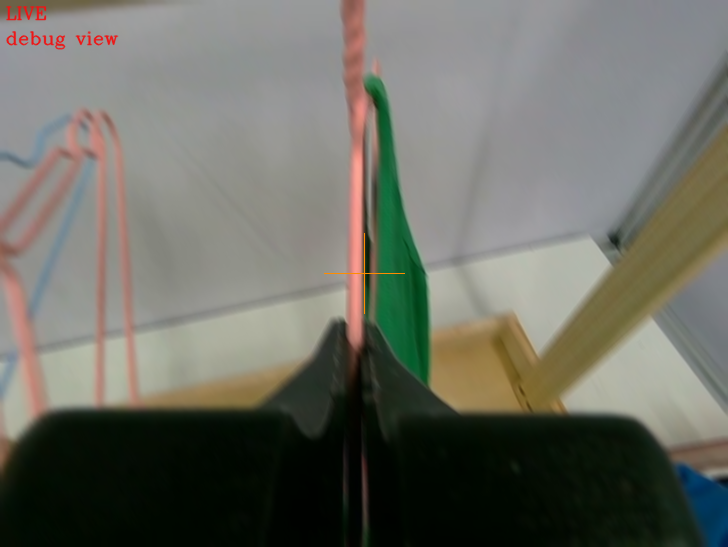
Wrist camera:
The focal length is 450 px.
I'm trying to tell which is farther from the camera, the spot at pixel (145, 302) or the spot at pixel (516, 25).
The spot at pixel (145, 302).
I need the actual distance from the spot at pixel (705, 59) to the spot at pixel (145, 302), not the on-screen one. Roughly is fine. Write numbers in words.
Eight hundred fifteen millimetres.
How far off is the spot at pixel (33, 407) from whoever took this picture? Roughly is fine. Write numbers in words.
Five hundred ninety millimetres.
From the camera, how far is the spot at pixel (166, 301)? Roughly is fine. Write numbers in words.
Six hundred forty-six millimetres.
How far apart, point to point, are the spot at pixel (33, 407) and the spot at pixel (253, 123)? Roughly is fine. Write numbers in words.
Four hundred eighty-eight millimetres.
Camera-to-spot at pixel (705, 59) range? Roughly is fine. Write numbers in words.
Five hundred fifty-eight millimetres.
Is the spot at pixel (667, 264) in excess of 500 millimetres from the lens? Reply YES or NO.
NO.
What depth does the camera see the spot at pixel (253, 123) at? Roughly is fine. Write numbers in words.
Four hundred sixty millimetres.
